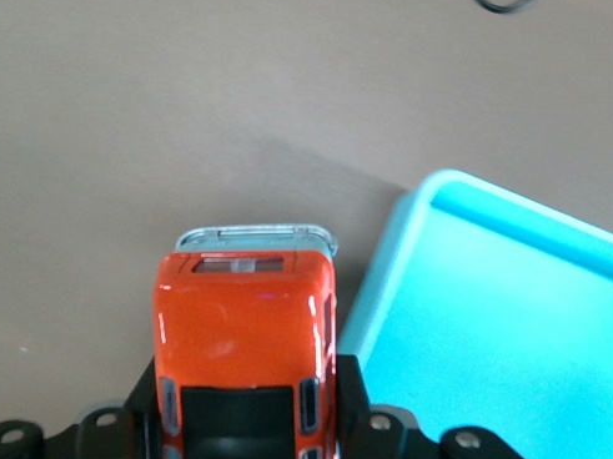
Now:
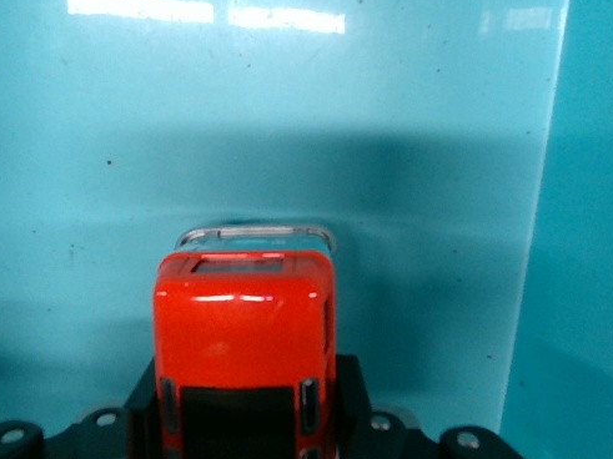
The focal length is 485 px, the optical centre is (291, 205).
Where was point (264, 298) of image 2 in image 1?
moved
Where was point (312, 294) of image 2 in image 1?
moved
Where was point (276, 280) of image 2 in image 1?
moved
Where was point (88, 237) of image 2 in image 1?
hidden
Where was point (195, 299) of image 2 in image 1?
moved
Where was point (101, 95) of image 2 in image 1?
[427, 363]
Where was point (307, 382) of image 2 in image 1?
moved
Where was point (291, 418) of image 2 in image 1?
moved
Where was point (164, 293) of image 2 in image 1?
moved
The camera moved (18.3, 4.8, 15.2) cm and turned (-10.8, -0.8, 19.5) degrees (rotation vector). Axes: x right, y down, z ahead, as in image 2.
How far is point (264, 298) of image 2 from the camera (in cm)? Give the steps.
Match in image 1: it moved, so can't triangulate
Depth by eye ≈ 12.0 cm
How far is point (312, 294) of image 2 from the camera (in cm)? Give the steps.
Match in image 1: it moved, so can't triangulate
Depth by eye ≈ 12.1 cm
